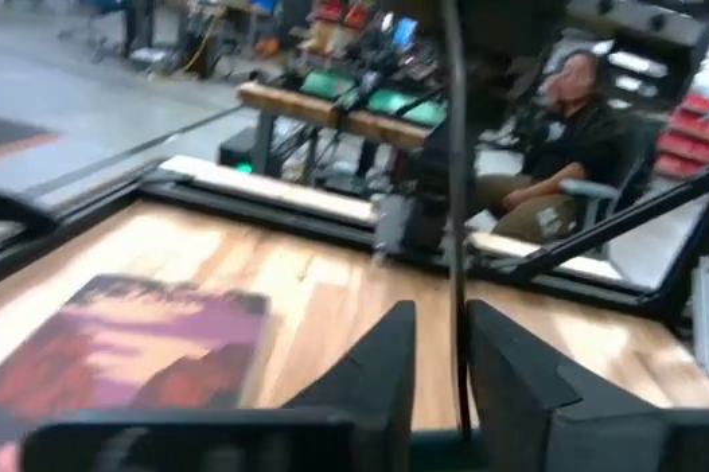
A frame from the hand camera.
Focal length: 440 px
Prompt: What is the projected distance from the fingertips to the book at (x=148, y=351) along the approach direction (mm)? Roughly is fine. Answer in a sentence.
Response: Ignoring sideways offset, the book at (x=148, y=351) is ahead of the fingertips along the approach axis by 179 mm.

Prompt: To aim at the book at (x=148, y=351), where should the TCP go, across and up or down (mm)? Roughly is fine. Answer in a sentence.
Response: Depth aside, aligning with the book at (x=148, y=351) needs a move of 202 mm left and 129 mm down.

